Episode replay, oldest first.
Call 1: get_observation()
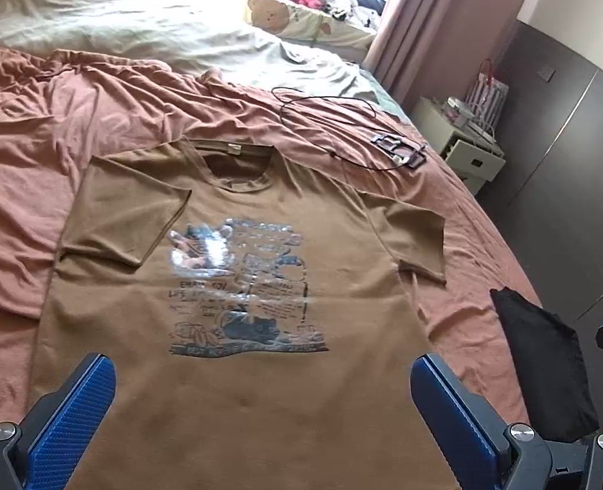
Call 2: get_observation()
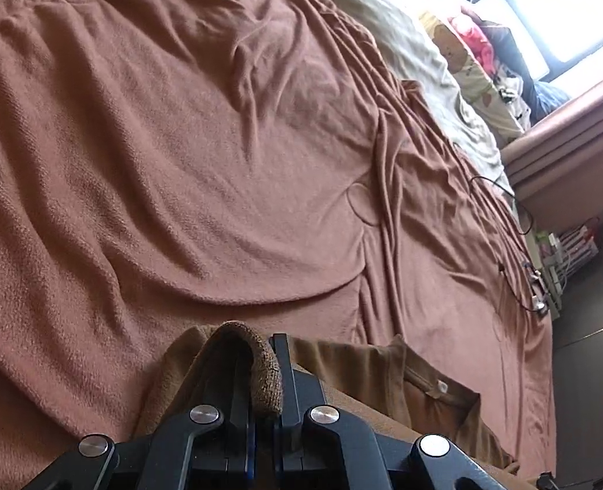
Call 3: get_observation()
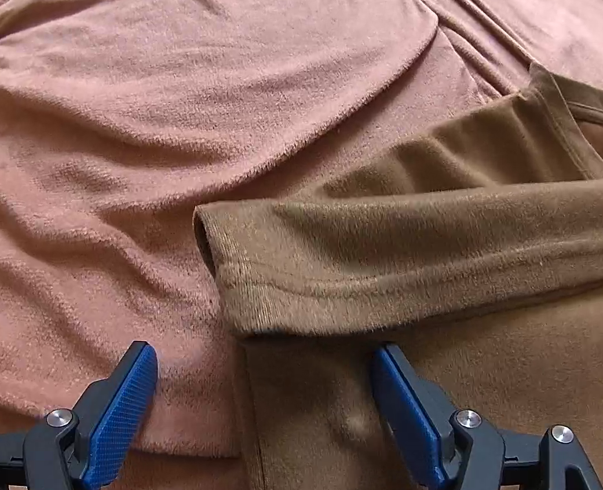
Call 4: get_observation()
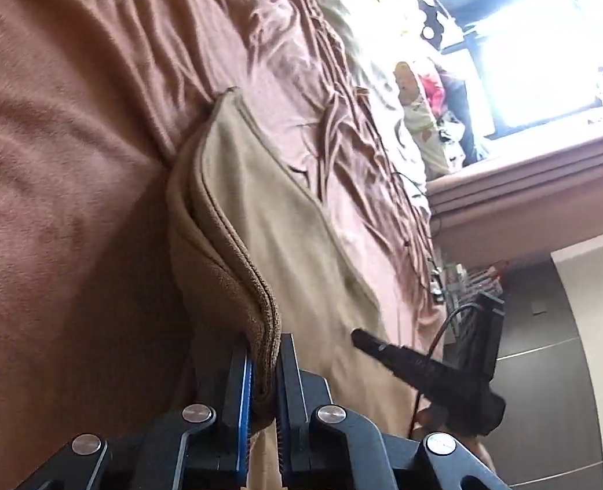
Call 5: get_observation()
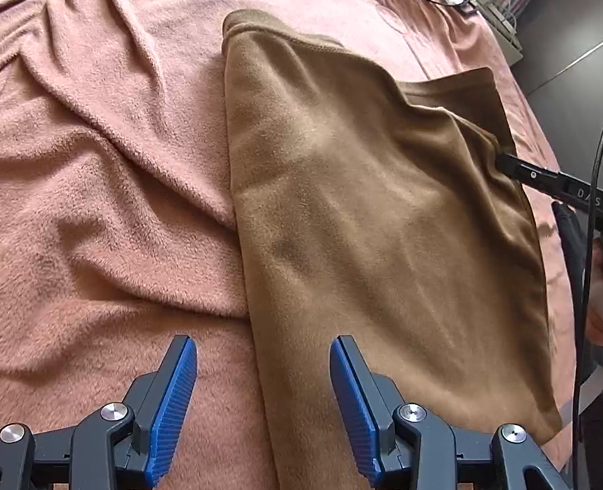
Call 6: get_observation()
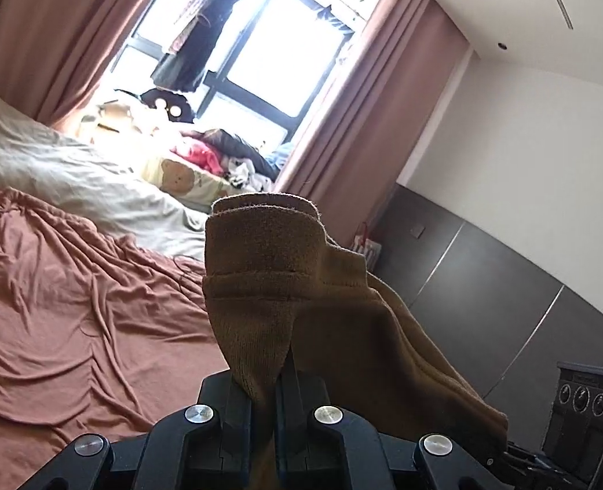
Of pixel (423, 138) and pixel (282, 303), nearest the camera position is pixel (282, 303).
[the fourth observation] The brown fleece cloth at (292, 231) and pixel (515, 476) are 168.2 centimetres apart.
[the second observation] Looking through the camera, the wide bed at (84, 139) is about 18.0 centimetres away.
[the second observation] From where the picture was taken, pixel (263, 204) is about 26.6 centimetres away.
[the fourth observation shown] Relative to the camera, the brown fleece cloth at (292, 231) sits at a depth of 33.9 centimetres.
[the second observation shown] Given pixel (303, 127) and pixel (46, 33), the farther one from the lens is pixel (303, 127).
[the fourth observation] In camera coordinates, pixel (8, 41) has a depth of 12.3 centimetres.
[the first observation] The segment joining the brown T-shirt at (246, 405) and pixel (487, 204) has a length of 177.9 centimetres.
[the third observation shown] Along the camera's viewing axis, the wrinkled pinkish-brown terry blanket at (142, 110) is 14.8 centimetres out.
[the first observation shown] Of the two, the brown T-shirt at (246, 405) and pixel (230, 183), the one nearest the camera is the brown T-shirt at (246, 405).
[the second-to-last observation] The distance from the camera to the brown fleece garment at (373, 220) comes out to 17.7 centimetres.
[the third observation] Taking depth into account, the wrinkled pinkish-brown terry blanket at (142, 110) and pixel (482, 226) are 15.0 centimetres apart.
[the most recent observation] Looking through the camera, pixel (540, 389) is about 125.9 centimetres away.
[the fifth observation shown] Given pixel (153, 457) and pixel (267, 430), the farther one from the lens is pixel (267, 430).
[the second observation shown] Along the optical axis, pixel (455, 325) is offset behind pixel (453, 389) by 7.9 centimetres.
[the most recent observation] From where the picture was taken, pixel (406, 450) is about 7.2 centimetres away.
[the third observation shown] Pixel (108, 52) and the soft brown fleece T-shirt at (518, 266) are 23.9 centimetres apart.
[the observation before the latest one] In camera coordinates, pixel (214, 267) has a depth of 15.0 centimetres.
